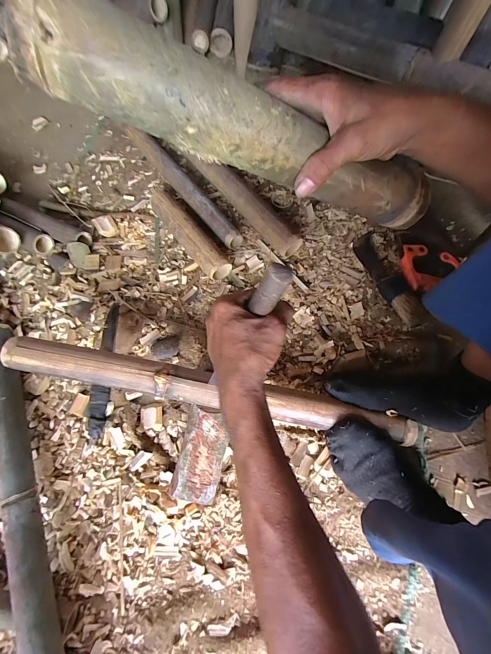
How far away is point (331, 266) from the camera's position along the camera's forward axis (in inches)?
23.99

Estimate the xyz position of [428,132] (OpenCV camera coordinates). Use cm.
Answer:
(17.3, -18.4, 25.8)

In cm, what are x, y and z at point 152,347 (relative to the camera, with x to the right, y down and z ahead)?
(-18.6, 4.1, 54.9)

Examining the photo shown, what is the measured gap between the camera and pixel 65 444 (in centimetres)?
49.9

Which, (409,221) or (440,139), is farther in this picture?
(409,221)

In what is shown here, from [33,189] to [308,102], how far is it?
77.4 cm

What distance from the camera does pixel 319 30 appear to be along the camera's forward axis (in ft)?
1.731

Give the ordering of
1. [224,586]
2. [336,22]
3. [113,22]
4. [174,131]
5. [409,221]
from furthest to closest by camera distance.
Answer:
1. [336,22]
2. [224,586]
3. [409,221]
4. [174,131]
5. [113,22]

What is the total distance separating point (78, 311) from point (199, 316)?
25.7 cm

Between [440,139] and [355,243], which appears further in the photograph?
[355,243]

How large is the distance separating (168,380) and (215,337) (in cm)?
17.6

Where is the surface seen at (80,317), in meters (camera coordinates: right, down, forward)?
(-0.347, -0.019, 0.574)

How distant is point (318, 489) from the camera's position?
46.0cm

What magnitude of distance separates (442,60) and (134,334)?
0.737 m

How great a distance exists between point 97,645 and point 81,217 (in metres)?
0.803

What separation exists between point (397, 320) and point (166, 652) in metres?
0.659

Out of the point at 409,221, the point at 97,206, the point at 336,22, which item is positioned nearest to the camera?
the point at 409,221

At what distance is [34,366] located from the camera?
41.2 centimetres

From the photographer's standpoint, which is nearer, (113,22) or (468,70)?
(113,22)

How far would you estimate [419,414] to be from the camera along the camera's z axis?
0.434 meters

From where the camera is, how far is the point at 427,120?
247 millimetres

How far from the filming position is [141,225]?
25.88 inches

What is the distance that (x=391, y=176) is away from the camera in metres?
0.303
